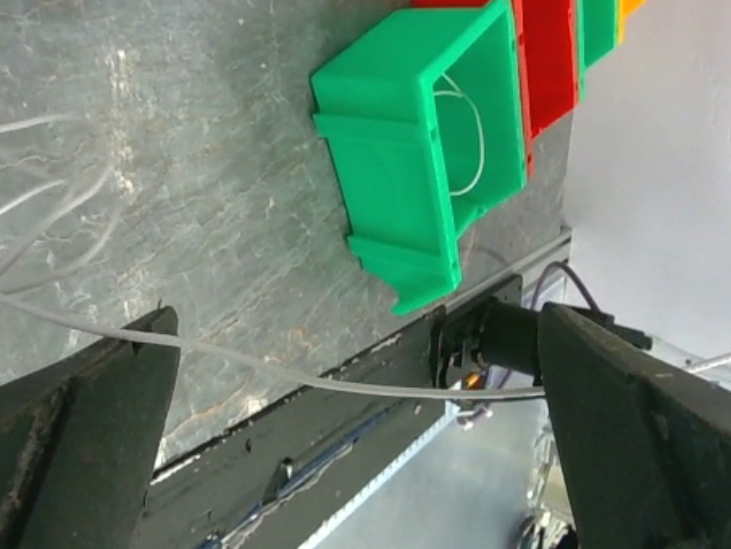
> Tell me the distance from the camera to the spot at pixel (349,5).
about 367 millimeters
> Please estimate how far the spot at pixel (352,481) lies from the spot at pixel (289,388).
about 125 millimeters
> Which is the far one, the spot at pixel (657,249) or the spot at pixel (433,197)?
the spot at pixel (657,249)
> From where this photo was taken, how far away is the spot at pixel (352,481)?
about 485 millimeters
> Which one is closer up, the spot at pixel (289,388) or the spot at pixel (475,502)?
the spot at pixel (289,388)
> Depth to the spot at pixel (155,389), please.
about 130 millimeters
